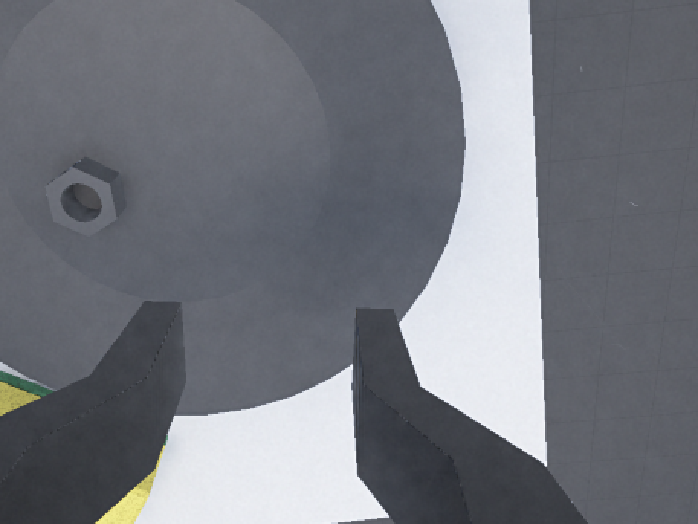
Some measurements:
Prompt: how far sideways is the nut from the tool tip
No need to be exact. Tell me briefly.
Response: 90 millimeters to the left.

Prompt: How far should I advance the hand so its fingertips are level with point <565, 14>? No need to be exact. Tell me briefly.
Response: Point <565, 14>: 129 millimeters.

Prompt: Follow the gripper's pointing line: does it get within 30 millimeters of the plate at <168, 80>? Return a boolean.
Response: False

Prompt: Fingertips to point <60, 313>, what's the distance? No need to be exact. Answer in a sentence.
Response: That's about 176 millimeters.

